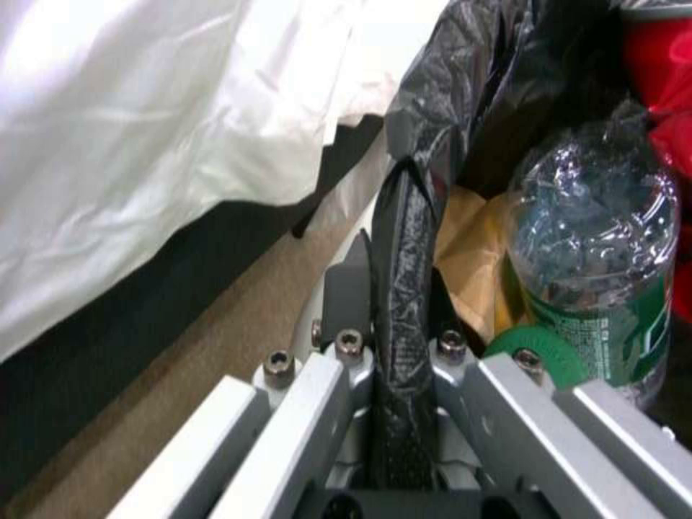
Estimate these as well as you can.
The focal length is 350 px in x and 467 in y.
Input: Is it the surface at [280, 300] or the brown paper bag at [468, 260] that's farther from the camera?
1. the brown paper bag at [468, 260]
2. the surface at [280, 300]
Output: 2.
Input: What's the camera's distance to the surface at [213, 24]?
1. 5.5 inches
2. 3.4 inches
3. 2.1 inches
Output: 1.
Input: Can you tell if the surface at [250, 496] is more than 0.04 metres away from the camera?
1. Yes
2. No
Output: 1.
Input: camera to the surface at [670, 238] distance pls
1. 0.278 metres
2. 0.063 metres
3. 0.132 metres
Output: 3.
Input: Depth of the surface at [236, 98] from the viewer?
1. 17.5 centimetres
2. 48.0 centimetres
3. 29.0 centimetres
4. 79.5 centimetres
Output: 1.
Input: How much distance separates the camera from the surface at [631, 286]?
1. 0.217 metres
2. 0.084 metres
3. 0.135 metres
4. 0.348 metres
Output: 3.
